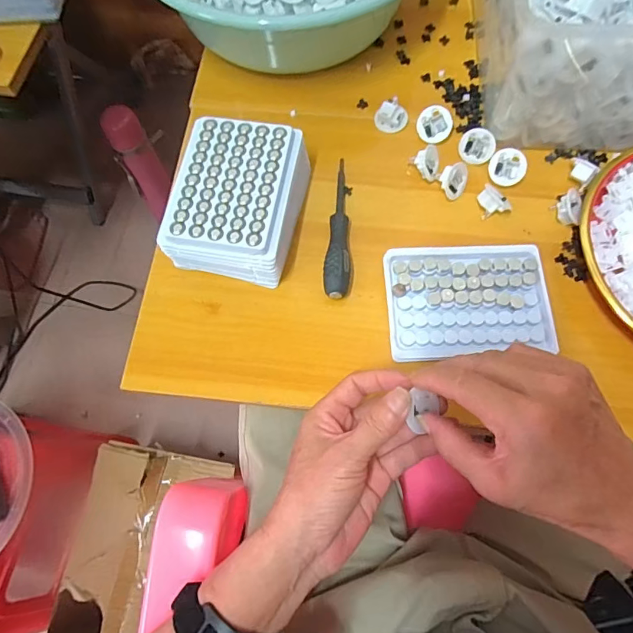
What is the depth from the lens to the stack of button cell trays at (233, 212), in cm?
39.6
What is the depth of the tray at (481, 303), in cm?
37.6
